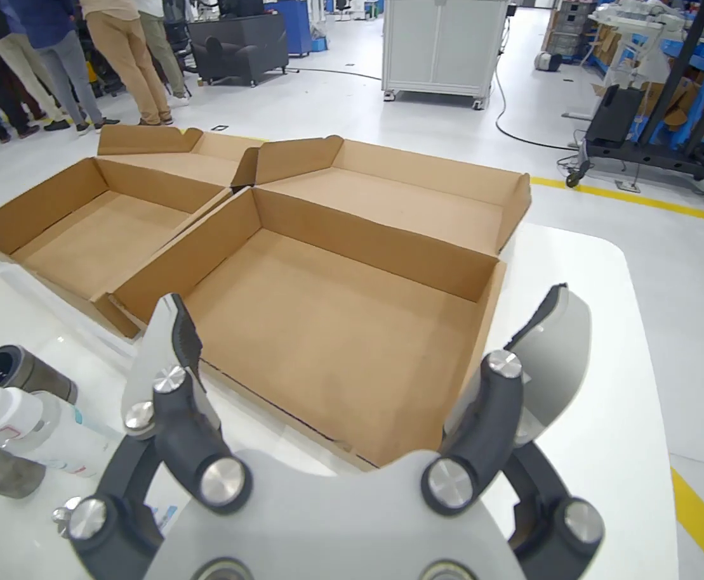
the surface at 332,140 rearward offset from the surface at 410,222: 0.18 metres
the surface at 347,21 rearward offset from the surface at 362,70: 2.06 metres
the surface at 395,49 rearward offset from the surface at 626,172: 0.62 metres
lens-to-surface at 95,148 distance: 2.29 metres
